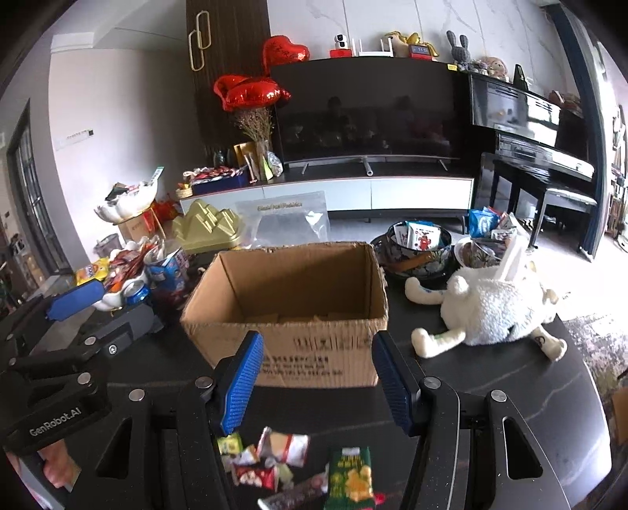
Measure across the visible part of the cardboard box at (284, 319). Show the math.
Physical size ~ 20.5 cm
Edge pixels: (281, 247), (287, 387)
Size in pixels = sqrt((287 - 281)**2 + (387 - 247)**2) = 140 px
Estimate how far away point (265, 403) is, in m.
0.304
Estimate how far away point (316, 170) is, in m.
1.470
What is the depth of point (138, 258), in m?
0.449
